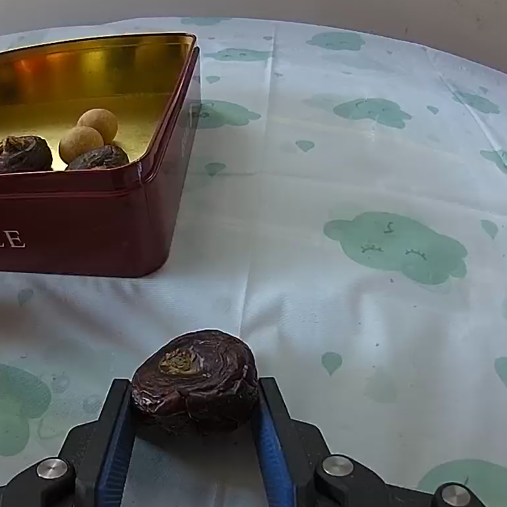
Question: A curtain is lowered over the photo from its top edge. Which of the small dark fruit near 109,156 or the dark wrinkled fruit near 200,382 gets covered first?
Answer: The small dark fruit.

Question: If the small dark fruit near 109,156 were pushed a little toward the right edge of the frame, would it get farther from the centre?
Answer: No.

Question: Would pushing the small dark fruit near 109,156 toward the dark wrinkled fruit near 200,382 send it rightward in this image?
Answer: Yes.

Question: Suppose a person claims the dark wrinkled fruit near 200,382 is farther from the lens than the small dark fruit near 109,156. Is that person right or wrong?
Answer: Wrong.

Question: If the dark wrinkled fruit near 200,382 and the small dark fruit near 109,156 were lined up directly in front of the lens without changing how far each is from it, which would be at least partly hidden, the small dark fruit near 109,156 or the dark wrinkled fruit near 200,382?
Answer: The small dark fruit.

